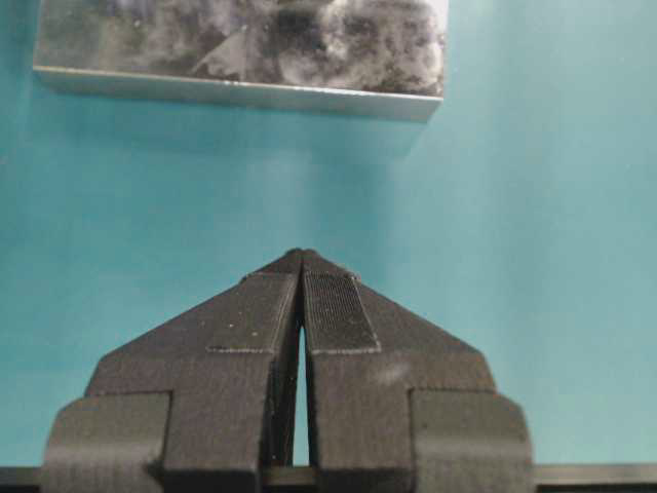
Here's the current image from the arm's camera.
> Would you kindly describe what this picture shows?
A dark two-fingered gripper points towards a silvery metal block lying on a plain teal surface.
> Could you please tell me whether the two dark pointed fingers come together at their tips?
Yes, they do.
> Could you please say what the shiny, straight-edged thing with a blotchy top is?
It looks like a rectangular block of metal.
> Could you check if the plate at (236, 50) is closer to the camera than 10 centimetres? Write 1 for yes and 0 for no.
0
